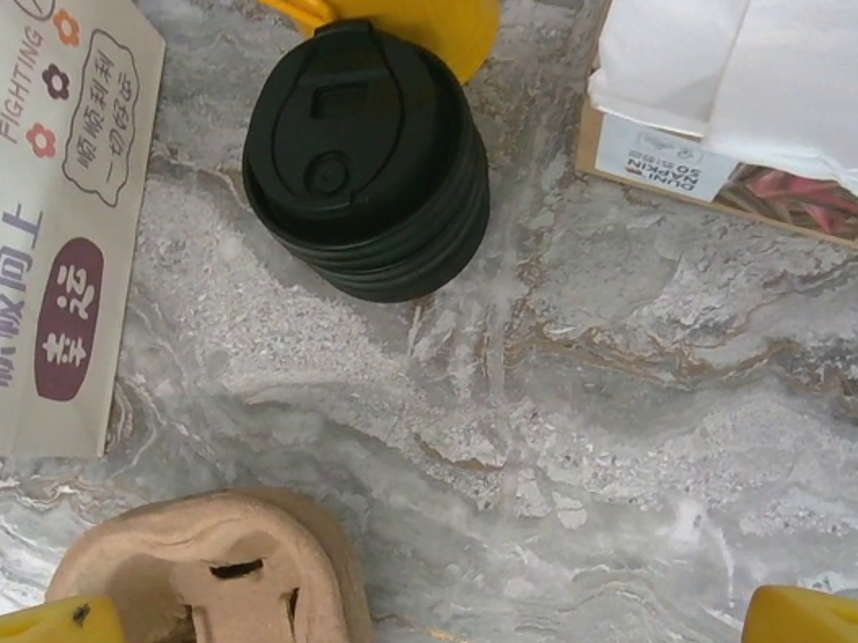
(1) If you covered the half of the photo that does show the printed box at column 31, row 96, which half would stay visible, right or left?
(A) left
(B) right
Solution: (B) right
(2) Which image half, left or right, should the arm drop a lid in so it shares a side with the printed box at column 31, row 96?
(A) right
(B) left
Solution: (B) left
